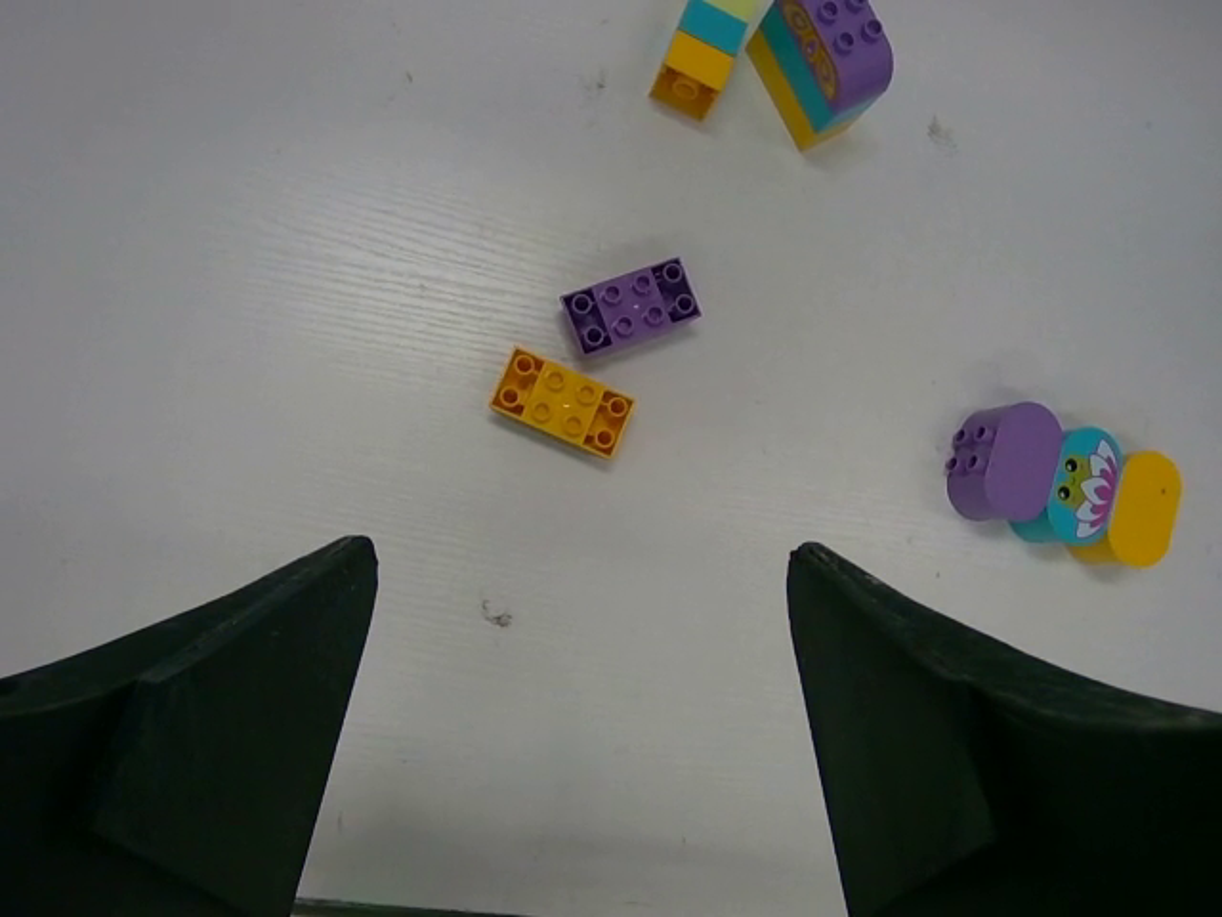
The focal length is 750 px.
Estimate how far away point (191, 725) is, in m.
0.085
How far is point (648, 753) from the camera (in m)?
0.368
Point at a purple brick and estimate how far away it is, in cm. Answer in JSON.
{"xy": [631, 310], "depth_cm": 35.7}
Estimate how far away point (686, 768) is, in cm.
37.1
